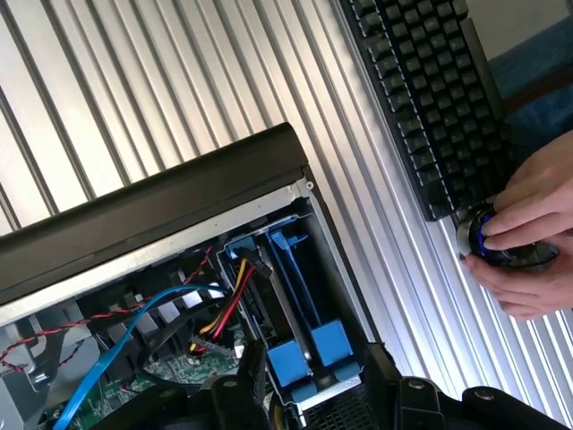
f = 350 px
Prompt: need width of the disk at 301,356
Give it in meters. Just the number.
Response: 0.022

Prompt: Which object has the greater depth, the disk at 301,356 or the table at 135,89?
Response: table

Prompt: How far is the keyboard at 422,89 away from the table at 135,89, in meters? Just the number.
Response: 0.303

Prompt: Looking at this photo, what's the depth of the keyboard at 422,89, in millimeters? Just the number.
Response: 370

